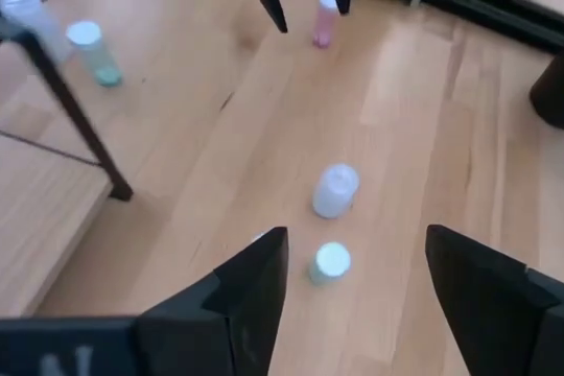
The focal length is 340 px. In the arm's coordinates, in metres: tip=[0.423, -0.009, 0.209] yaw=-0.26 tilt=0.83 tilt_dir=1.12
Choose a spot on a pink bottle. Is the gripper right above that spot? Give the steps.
Pink bottle: pixel (326, 16)
Going straight down, the gripper lands at: (290, 315)
Error right in the image ≈ 0.019 m
Error up in the image ≈ 0.326 m
Image right, in the arm's axes = (cos(yaw), sin(yaw)) = (cos(-0.26), sin(-0.26)) = (0.966, -0.257)
Image up, in the arm's axes = (-sin(yaw), cos(yaw)) = (0.257, 0.966)
Move = error right · image right + error up · image up = 0.019 · (0.966, -0.257) + 0.326 · (0.257, 0.966) = (0.102, 0.310) m
Goal = tip + move = (0.423, -0.009) + (0.102, 0.310) = (0.525, 0.301) m
Length of the move = √(0.102² + 0.310²) = 0.326 m
Lined up (within 0.02 m)? 0.326 ≥ 0.02, so no
